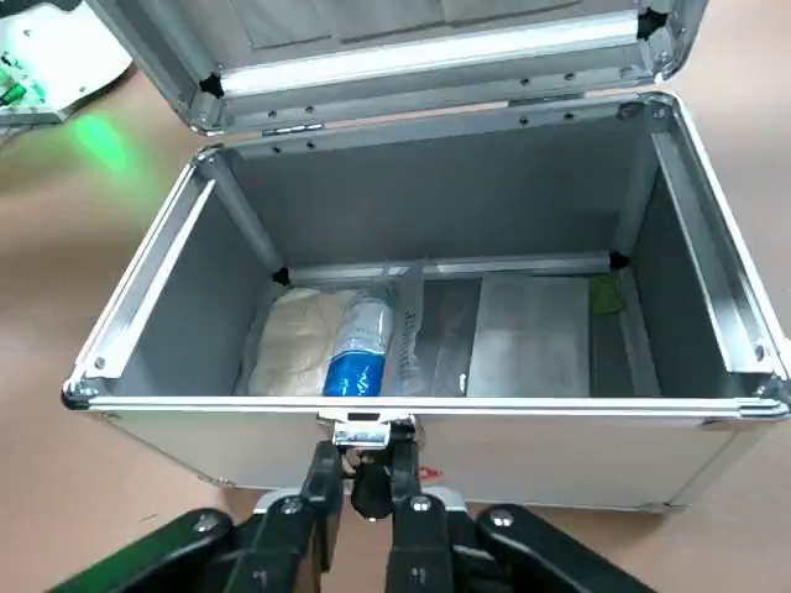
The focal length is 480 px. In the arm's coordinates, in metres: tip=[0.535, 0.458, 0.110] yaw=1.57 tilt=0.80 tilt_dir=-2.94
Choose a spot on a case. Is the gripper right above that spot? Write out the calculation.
Case: at (525, 172)
Spot straight below the gripper: (370, 466)
Offset right in the picture ≈ 0.075 m
Offset up in the picture ≈ 0.161 m
Picture right, in the arm's axes = (cos(yaw), sin(yaw)) = (cos(1.57), sin(1.57)) = (0.001, 1.000)
Picture up, in the arm's axes = (-sin(yaw), cos(yaw)) = (-1.000, 0.001)
Move = offset right × picture right + offset up × picture up = 0.075 × (0.001, 1.000) + 0.161 × (-1.000, 0.001) = (-0.161, 0.075) m
Target = tip + move = (0.535, 0.458) + (-0.161, 0.075) = (0.374, 0.533) m
Distance to move = √((-0.161)² + 0.075²) = 0.178 m
Lined up (within 0.02 m)? 0.178 ≥ 0.02, so no
